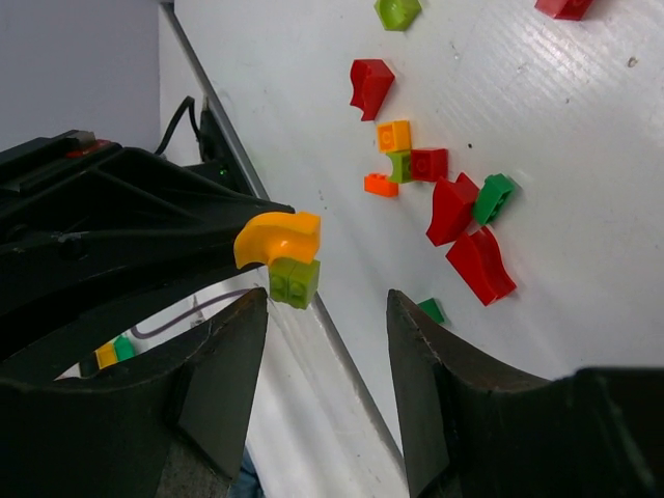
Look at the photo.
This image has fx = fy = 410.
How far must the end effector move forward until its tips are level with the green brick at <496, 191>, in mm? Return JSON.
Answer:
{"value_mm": 50}
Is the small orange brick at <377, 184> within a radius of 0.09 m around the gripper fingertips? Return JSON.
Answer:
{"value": false}
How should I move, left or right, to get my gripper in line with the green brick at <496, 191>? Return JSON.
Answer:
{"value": "right"}
